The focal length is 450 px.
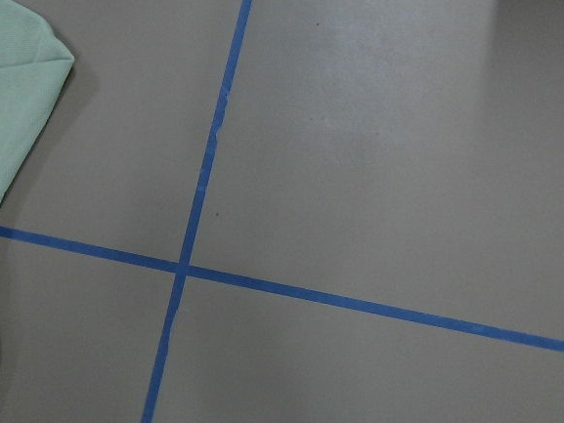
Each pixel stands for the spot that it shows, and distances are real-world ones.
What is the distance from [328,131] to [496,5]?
0.21 metres

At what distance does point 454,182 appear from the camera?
43.2cm

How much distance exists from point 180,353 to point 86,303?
0.10 m

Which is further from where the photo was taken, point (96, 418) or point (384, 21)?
point (384, 21)

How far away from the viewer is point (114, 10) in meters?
0.46

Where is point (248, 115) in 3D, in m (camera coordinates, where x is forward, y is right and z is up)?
(0.443, -0.033, 0.094)

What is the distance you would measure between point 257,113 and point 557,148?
0.29 m

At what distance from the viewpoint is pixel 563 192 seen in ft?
1.41

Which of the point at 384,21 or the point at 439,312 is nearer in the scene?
the point at 439,312

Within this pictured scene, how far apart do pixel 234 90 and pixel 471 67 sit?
0.777 ft

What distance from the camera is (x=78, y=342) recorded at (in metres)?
0.42

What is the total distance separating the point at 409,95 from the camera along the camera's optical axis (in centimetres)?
44.2

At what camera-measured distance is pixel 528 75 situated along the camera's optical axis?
441 millimetres

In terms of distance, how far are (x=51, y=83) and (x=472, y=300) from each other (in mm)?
447

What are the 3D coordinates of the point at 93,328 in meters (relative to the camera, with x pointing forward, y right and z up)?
(0.424, -0.175, -0.109)

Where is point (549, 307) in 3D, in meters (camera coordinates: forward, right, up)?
(0.418, 0.249, -0.089)

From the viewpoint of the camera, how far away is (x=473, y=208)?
1.407 ft

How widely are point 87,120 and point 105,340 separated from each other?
21.2 cm

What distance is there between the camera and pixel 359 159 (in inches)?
17.17

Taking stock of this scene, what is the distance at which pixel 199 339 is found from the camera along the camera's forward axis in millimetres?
421

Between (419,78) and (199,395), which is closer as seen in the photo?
(199,395)
